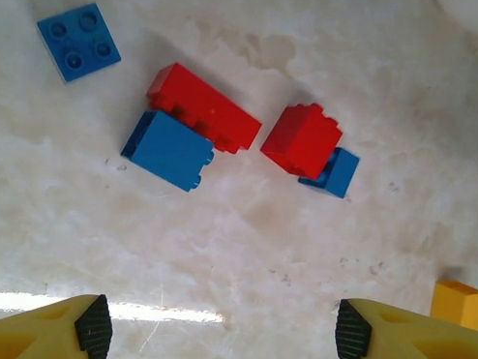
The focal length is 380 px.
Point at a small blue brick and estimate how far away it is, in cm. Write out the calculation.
Position in the image: (79, 43)
Opposite edges: (52, 53), (106, 29)
Size in pixels = √((106 − 52)² + (53 − 29)²) = 59 px
Physical size ≈ 3.1 cm
Distance from the camera = focal length × physical size ÷ size in pixels = 380 × 3.1 ÷ 59 = 20.0 cm
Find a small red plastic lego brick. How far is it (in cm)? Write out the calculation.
Position in the image: (179, 93)
Opposite edges: (191, 129), (216, 90)
Size in pixels = √((216 − 191)² + (129 − 90)²) = 46 px
Physical size ≈ 2.6 cm
Distance from the camera = focal length × physical size ÷ size in pixels = 380 × 2.6 ÷ 46 = 21.5 cm
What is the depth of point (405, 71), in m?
0.316
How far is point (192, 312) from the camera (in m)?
0.264
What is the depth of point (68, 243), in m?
0.223
